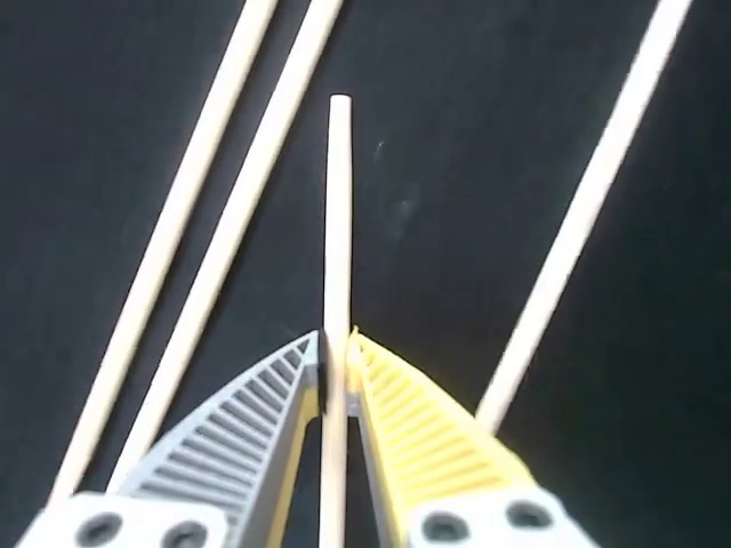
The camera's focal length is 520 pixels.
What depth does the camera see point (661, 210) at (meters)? 0.145 m
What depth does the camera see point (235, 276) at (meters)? 0.157 m
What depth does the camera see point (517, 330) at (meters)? 0.151 m
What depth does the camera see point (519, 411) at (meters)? 0.155 m
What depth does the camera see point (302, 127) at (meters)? 0.148 m
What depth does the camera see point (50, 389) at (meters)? 0.168 m
